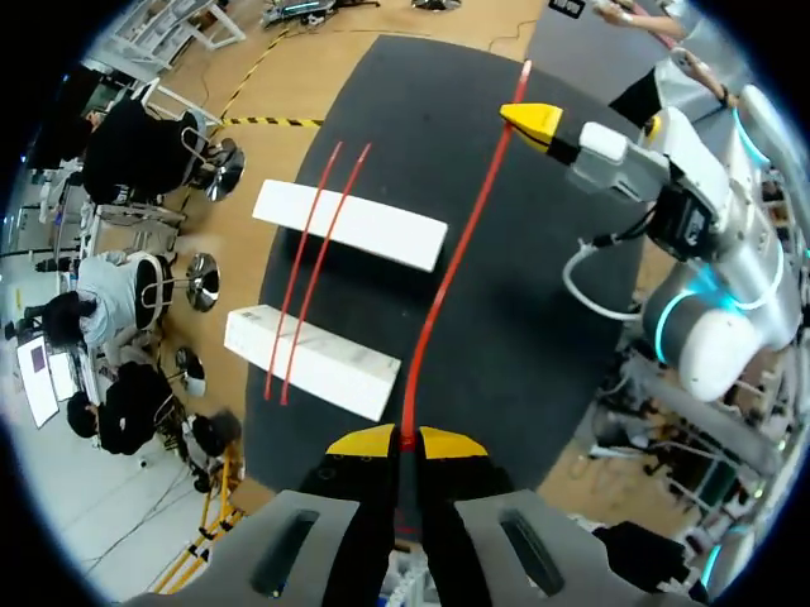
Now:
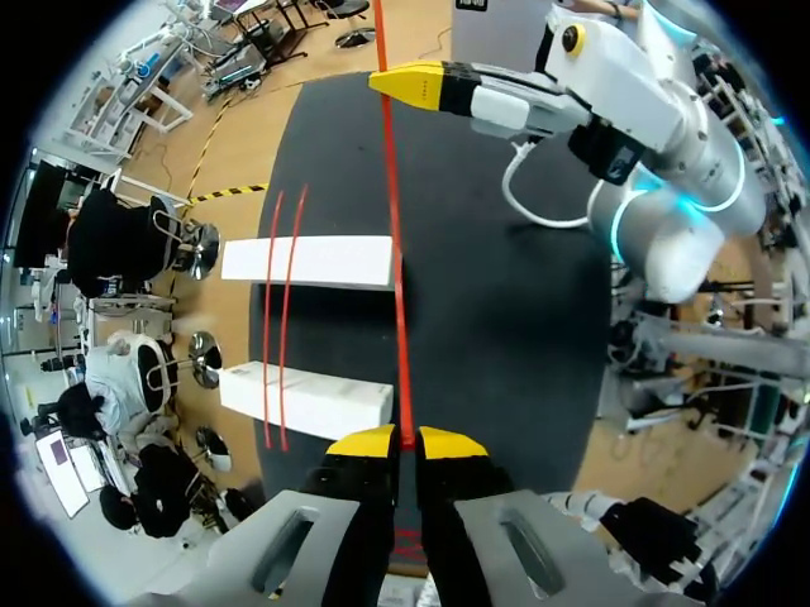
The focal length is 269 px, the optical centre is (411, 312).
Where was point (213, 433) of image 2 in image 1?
[194, 356]
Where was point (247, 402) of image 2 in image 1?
[252, 349]
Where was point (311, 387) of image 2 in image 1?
[324, 348]
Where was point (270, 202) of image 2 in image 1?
[320, 148]
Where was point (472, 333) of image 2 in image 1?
[490, 331]
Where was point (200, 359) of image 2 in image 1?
[197, 281]
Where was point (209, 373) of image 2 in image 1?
[204, 296]
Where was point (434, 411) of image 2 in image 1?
[436, 397]
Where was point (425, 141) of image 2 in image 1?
[495, 131]
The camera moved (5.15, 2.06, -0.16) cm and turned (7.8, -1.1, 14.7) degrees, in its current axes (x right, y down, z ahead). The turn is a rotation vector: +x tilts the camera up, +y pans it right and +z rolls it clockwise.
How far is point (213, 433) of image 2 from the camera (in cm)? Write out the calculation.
In image 1: (194, 356)
Lens distortion: too large to triangulate
Estimated depth ≈ 133.8 cm
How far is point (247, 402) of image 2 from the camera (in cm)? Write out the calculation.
In image 1: (252, 349)
Lens distortion: too large to triangulate
Estimated depth ≈ 34.5 cm
